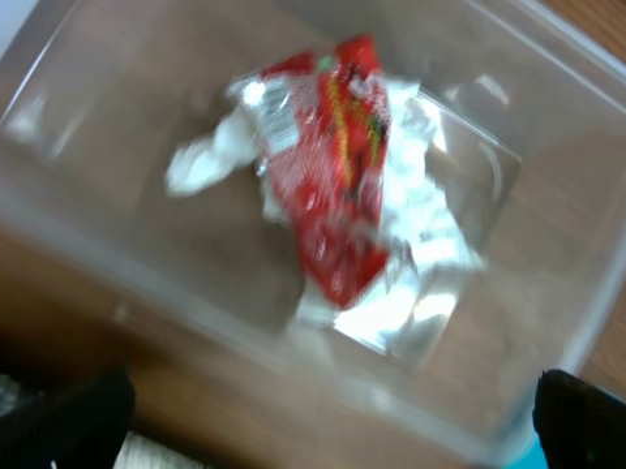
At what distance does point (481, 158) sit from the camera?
0.275 m

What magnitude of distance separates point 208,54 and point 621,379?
13.94 inches

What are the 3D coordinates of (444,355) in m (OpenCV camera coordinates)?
(0.086, 0.079, 0.272)

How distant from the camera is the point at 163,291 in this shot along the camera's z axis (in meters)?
0.254

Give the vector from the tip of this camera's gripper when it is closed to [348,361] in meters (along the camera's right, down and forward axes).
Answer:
(0.019, 0.046, 0.170)

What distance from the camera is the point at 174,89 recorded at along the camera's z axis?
0.256 meters

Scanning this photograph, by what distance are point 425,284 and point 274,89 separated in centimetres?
14.6

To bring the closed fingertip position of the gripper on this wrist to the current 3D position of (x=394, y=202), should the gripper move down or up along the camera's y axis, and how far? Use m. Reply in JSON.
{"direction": "up", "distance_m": 0.052}

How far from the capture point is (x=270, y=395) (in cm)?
26.0

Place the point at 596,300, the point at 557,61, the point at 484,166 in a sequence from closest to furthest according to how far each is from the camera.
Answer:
the point at 596,300, the point at 557,61, the point at 484,166

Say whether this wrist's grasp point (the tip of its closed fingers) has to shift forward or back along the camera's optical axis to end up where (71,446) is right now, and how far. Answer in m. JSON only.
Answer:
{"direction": "back", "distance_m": 0.018}

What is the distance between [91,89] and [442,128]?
0.701ft

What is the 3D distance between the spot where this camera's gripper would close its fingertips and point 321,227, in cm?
12.1

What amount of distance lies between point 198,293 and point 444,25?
22.9 cm

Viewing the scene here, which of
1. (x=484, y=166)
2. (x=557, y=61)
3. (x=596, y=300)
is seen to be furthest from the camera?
(x=484, y=166)

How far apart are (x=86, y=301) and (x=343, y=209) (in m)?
0.159

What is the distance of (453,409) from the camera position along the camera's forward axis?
27.3 cm

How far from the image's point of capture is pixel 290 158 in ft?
0.687

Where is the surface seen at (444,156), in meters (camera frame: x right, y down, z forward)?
(0.085, -0.050, 0.271)

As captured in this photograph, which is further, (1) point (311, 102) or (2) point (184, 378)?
(2) point (184, 378)

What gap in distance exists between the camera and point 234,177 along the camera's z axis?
25.8cm

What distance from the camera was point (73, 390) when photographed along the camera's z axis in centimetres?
7.8

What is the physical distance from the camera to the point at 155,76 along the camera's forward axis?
0.835ft

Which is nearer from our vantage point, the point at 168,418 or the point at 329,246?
the point at 329,246

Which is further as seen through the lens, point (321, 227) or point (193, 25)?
point (193, 25)

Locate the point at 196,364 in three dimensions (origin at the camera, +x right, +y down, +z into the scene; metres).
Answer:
(-0.069, 0.077, 0.255)

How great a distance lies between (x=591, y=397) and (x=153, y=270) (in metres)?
0.231
